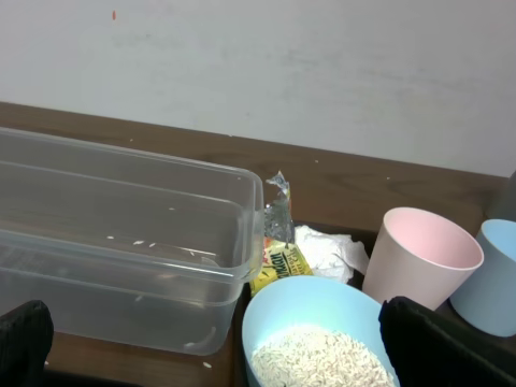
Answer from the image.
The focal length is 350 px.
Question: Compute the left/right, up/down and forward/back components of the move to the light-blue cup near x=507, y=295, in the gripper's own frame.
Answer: right by 23.5cm / down by 12.4cm / forward by 14.4cm

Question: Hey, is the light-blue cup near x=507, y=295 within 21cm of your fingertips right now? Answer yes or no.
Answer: no

